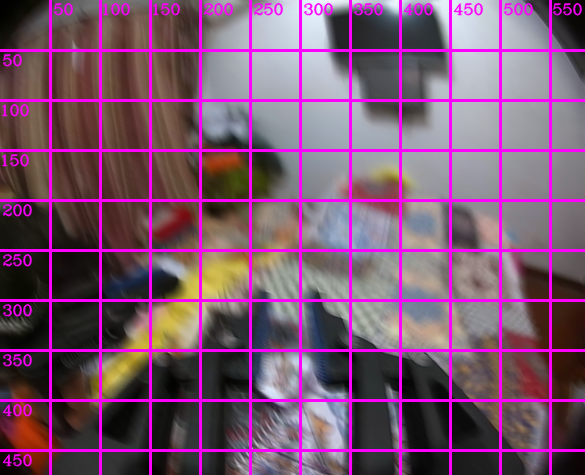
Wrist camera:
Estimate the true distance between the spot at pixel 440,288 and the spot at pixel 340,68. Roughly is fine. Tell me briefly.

roughly 143 centimetres

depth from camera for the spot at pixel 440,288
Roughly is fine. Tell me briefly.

Maybe 42 centimetres.

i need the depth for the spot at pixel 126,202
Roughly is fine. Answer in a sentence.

I'd say 140 centimetres.

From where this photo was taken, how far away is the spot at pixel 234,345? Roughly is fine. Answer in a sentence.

I'd estimate 7 centimetres.

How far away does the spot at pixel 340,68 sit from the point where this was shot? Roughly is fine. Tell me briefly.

Looks like 113 centimetres.

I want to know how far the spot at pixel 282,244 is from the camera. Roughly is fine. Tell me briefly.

Estimated at 74 centimetres.

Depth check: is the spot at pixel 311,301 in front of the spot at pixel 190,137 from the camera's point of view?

yes

